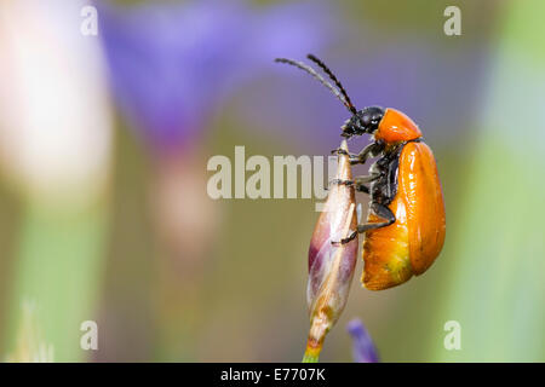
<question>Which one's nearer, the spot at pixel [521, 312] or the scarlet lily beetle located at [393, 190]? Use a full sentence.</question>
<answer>Between the spot at pixel [521, 312] and the scarlet lily beetle located at [393, 190], the lens is nearest to the scarlet lily beetle located at [393, 190].</answer>
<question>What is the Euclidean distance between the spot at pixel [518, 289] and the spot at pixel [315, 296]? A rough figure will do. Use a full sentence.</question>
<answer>The 3D distance between the spot at pixel [518, 289] and the spot at pixel [315, 296] comes to 4 centimeters.</answer>
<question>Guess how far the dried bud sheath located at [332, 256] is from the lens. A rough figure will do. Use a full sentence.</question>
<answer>Looking through the camera, the dried bud sheath located at [332, 256] is about 5 centimeters away.</answer>
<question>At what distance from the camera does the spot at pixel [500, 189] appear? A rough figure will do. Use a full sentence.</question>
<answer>The camera sees the spot at pixel [500, 189] at a depth of 10 centimeters.</answer>
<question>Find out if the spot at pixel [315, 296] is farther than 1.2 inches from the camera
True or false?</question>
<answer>True</answer>
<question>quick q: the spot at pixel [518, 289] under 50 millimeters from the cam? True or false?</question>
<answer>False</answer>
